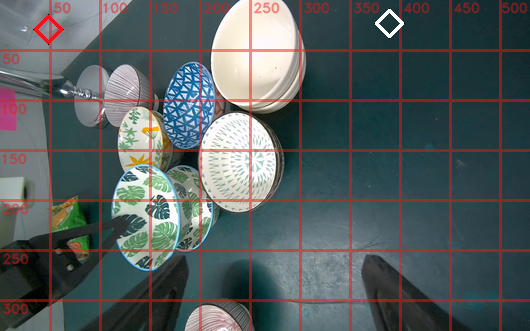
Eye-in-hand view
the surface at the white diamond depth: 238mm
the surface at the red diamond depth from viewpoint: 481mm
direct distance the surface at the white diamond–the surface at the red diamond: 779mm
